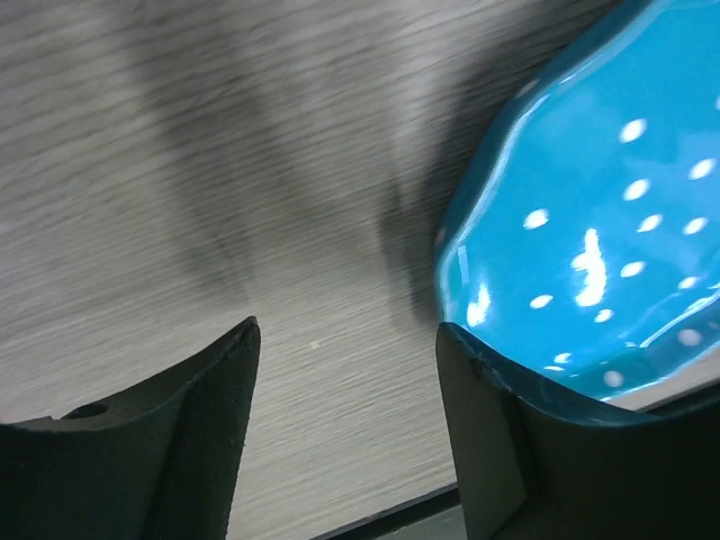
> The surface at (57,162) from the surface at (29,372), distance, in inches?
roughly 3.3 in
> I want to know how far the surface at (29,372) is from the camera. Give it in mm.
roughly 153 mm
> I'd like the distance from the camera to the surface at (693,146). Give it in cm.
roughly 15.7 cm
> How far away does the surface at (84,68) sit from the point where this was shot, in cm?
roughly 10.4 cm
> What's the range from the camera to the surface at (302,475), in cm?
roughly 24.0 cm
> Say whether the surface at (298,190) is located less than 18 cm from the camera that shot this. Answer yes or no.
yes
